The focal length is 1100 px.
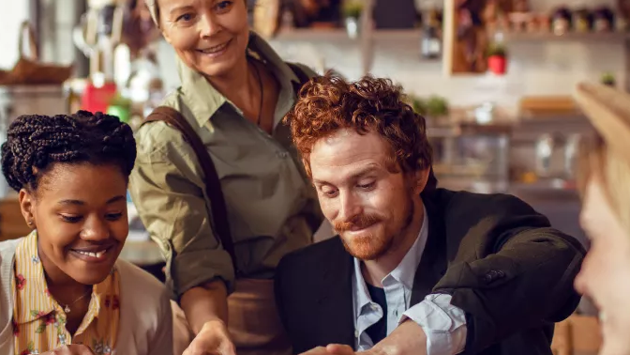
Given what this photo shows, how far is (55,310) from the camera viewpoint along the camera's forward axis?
7.14 feet

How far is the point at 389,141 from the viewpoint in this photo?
7.14ft

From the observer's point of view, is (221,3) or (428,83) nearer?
(221,3)

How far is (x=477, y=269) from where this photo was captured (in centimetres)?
203

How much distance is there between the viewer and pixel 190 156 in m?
2.55

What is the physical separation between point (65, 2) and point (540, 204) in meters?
3.71

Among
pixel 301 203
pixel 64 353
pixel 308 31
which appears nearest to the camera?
pixel 64 353

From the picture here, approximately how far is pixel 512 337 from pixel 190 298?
0.69 metres

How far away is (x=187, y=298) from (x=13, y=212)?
261 centimetres

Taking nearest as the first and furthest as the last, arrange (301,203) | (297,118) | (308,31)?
1. (297,118)
2. (301,203)
3. (308,31)

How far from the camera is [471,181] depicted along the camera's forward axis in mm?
7153

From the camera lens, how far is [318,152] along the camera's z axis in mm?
2200

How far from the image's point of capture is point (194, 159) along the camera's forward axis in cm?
255

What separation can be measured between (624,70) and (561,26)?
644 millimetres

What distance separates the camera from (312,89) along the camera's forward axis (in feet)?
7.39

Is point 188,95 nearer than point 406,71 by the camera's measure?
Yes

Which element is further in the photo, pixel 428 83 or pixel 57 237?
pixel 428 83

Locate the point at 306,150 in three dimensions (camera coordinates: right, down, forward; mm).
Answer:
(-19, -55, 2255)

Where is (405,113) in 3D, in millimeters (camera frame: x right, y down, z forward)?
(182, -130, 2237)

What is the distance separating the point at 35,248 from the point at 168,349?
1.25ft

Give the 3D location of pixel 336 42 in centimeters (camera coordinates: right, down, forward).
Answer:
(15, -99, 810)

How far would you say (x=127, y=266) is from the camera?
240cm

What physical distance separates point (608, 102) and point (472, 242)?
113 centimetres
